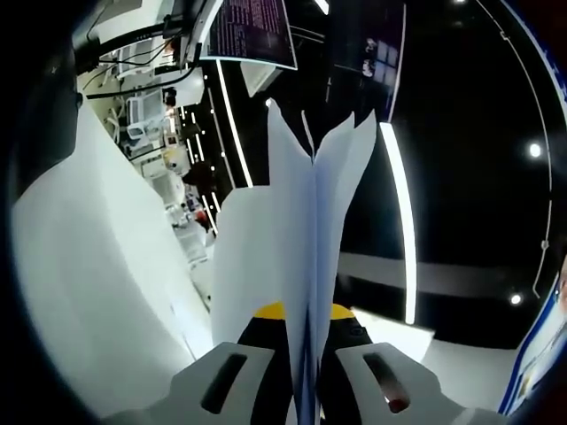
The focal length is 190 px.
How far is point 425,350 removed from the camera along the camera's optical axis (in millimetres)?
1663

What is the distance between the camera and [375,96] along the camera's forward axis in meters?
0.53

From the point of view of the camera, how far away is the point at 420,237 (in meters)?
1.91

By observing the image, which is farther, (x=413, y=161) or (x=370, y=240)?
(x=370, y=240)

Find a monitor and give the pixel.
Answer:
(252, 31)

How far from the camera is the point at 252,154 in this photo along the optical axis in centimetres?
394.1

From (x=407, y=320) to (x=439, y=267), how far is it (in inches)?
40.33

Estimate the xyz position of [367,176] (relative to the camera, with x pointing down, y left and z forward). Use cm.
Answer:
(-47.1, -86.6, 228.1)

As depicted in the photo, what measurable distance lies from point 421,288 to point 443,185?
1.42m

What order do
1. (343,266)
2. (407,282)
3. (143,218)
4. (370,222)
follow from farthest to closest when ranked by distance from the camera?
(343,266) → (370,222) → (407,282) → (143,218)

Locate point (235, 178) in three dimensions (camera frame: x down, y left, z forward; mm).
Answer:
(-990, 1857, 5050)

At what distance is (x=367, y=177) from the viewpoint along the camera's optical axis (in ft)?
7.49

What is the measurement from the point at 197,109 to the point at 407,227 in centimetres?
724.3

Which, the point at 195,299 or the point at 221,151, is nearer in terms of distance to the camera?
the point at 195,299

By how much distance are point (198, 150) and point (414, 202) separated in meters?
6.79

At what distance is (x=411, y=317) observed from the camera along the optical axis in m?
2.08

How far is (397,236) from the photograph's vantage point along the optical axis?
220.0 centimetres

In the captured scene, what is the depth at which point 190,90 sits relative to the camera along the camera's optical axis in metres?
4.33
